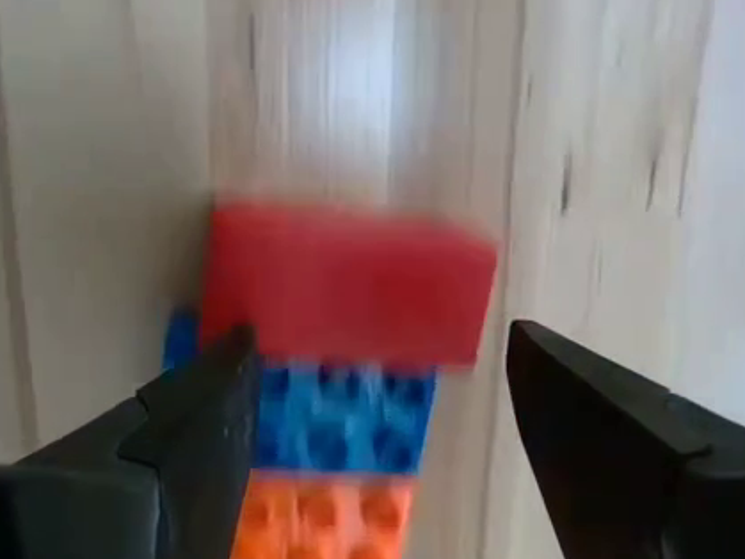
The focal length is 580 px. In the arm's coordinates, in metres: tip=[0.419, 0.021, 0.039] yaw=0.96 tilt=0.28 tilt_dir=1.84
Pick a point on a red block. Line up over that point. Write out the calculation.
Red block: pixel (349, 289)
Where the gripper would land: (370, 335)
Gap right in the image ≈ -0.005 m
Gap up in the image ≈ 0.010 m
Image right, in the arm's axes = (cos(yaw), sin(yaw)) = (cos(0.96), sin(0.96)) = (0.574, 0.819)
Image up, in the arm's axes = (-sin(yaw), cos(yaw)) = (-0.819, 0.574)
Move = gap right × image right + gap up × image up = -0.005 × (0.574, 0.819) + 0.010 × (-0.819, 0.574) = (-0.011, 0.002) m
Target = tip + move = (0.419, 0.021) + (-0.011, 0.002) = (0.408, 0.023) m
Distance to move = √((-0.011)² + 0.002²) = 0.011 m
Lined up before moving (within 0.02 m)? 0.011 < 0.02, so yes
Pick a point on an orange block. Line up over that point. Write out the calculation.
Orange block: pixel (320, 524)
Where the gripper would land: (370, 335)
Gap right in the image ≈ -0.009 m
Gap up in the image ≈ -0.049 m
Image right, in the arm's axes = (cos(yaw), sin(yaw)) = (cos(0.96), sin(0.96)) = (0.574, 0.819)
Image up, in the arm's axes = (-sin(yaw), cos(yaw)) = (-0.819, 0.574)
Move = gap right × image right + gap up × image up = -0.009 × (0.574, 0.819) + (-0.049) × (-0.819, 0.574) = (0.035, -0.035) m
Target = tip + move = (0.419, 0.021) + (0.035, -0.035) = (0.454, -0.014) m
Distance to move = √(0.035² + (-0.035)²) = 0.049 m
Lined up before moving (within 0.02 m)? 0.049 ≥ 0.02, so no
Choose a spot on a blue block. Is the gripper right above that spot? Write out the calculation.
Blue block: pixel (344, 415)
Where the gripper would land: (370, 335)
Gap right in the image ≈ -0.004 m
Gap up in the image ≈ -0.021 m
Image right, in the arm's axes = (cos(yaw), sin(yaw)) = (cos(0.96), sin(0.96)) = (0.574, 0.819)
Image up, in the arm's axes = (-sin(yaw), cos(yaw)) = (-0.819, 0.574)
Move = gap right × image right + gap up × image up = -0.004 × (0.574, 0.819) + (-0.021) × (-0.819, 0.574) = (0.015, -0.015) m
Target = tip + move = (0.419, 0.021) + (0.015, -0.015) = (0.434, 0.006) m
Distance to move = √(0.015² + (-0.015)²) = 0.021 m
Lined up (within 0.02 m)? 0.021 ≥ 0.02, so no
